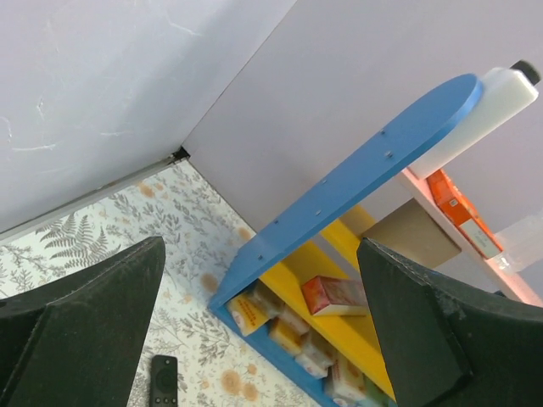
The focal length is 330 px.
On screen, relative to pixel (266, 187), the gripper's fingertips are lower.
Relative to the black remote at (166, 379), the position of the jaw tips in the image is higher.
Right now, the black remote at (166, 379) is 40.5cm from the gripper tips.
